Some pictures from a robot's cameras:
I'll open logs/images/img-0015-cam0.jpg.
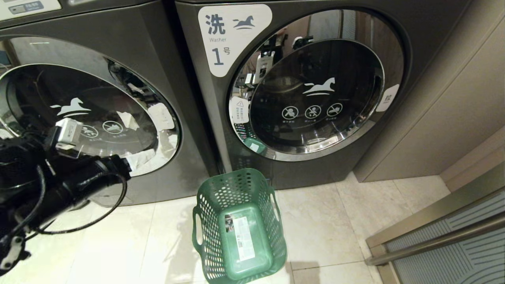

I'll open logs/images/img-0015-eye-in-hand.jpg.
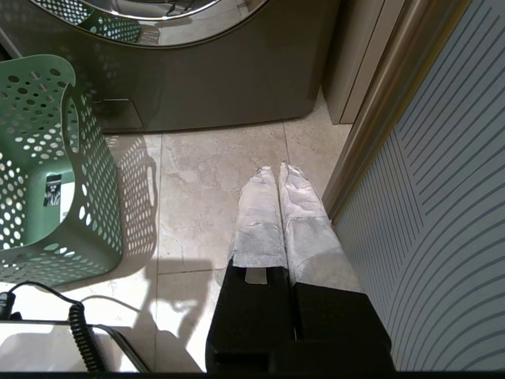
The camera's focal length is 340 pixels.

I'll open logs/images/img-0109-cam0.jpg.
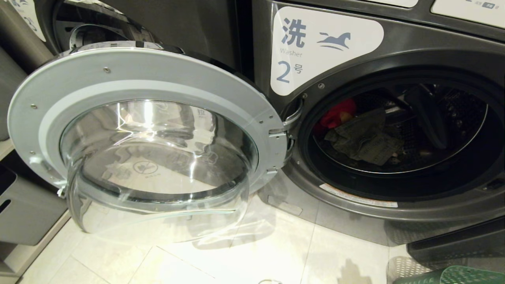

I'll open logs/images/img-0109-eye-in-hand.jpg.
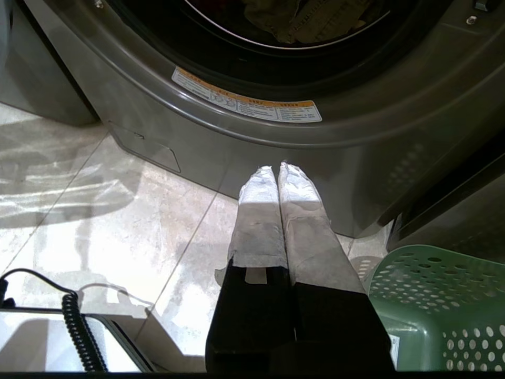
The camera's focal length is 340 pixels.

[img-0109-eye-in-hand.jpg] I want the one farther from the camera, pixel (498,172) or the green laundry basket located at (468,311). the green laundry basket located at (468,311)
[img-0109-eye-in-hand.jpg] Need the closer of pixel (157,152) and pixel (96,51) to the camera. pixel (96,51)
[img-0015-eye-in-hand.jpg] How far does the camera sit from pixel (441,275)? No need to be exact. 32 cm
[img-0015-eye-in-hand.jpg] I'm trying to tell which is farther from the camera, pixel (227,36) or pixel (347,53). pixel (347,53)
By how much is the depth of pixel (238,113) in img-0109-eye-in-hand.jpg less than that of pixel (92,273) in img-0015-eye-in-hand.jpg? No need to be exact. 16 cm
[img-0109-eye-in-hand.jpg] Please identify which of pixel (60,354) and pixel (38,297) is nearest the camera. pixel (60,354)
